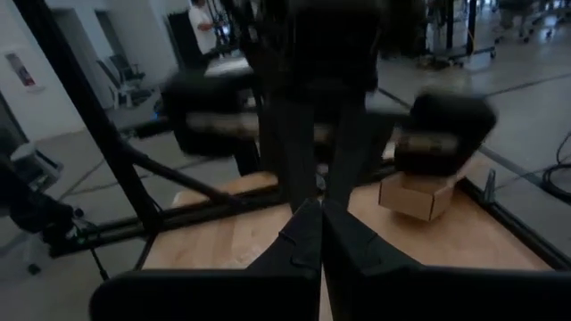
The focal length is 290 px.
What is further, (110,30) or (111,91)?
(110,30)

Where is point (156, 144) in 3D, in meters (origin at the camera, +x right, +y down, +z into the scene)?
(-1.658, -0.228, 3.632)

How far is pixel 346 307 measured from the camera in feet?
0.225

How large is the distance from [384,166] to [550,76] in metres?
3.287

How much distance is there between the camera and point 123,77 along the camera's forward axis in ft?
13.876

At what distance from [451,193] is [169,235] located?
640 millimetres

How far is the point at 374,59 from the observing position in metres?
0.169

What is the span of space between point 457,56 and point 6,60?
6167mm

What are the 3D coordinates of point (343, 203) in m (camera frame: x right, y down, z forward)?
(0.027, 0.020, 0.141)

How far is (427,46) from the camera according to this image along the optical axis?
4.132 m

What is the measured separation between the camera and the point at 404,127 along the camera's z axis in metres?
0.175

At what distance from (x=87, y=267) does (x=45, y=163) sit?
2.475ft

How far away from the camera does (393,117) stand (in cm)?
16.5

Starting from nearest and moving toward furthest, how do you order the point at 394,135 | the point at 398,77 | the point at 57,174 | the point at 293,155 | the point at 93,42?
the point at 293,155, the point at 394,135, the point at 57,174, the point at 398,77, the point at 93,42

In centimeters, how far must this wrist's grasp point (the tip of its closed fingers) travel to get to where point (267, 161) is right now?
7.7

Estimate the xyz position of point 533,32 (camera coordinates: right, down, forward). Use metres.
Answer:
(3.530, -1.865, 4.130)

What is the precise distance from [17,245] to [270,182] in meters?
2.407

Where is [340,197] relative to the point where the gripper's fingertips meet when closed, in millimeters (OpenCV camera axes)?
(15, -1, 33)

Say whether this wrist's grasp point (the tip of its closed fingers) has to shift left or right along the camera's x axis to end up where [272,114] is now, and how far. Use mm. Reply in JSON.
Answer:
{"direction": "left", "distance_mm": 19}

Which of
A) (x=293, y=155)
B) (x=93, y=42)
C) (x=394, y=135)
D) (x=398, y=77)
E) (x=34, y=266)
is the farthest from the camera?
(x=93, y=42)

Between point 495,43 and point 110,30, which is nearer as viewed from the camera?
point 495,43

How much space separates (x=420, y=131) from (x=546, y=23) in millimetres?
5801

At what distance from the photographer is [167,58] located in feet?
15.880

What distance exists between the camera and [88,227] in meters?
0.777

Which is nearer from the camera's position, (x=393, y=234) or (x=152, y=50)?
(x=393, y=234)

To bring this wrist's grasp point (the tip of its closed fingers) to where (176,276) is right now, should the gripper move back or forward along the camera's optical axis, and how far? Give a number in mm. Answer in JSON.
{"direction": "back", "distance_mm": 74}

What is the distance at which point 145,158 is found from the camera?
0.647 m
